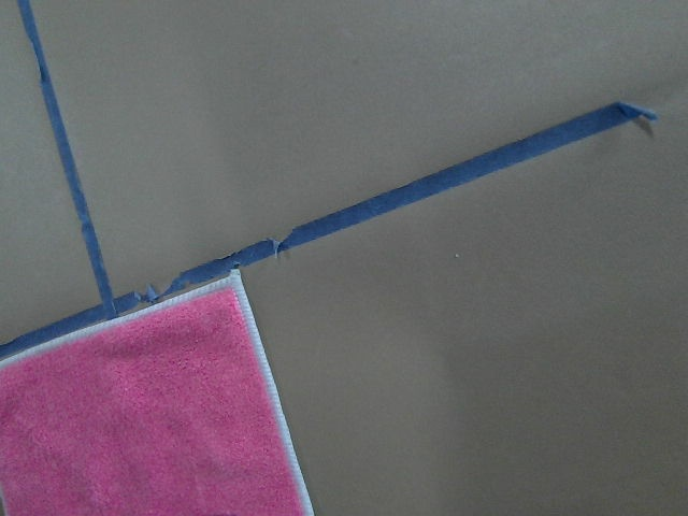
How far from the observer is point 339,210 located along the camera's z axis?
10.56 inches

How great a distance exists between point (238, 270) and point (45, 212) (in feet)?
0.514

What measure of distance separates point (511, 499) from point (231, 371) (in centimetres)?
16.4

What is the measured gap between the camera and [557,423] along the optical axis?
235 millimetres

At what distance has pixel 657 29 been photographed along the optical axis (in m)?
0.216

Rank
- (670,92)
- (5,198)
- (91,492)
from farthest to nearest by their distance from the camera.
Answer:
(5,198) → (91,492) → (670,92)

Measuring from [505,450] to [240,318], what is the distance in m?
0.158

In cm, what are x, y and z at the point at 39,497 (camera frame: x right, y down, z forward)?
(-21.6, 17.0, 34.9)

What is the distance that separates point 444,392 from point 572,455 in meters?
0.064

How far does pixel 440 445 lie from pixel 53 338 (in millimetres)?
268

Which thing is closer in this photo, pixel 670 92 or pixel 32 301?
pixel 670 92

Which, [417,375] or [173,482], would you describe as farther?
[173,482]

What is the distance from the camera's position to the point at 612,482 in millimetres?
228

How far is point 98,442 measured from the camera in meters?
0.328

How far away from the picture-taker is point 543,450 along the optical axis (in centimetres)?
23.7

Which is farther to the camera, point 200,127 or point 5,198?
point 5,198

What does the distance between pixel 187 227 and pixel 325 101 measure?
0.112 m

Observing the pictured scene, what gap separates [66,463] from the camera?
0.338m

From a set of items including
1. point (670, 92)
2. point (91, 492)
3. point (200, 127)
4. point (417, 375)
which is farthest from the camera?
point (91, 492)

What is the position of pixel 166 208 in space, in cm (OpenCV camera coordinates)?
(-11.1, -3.0, 30.7)

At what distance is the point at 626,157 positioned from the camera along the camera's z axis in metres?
0.221

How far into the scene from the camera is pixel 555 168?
232mm

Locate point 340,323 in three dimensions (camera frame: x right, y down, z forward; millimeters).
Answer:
(-3, 36, 270)
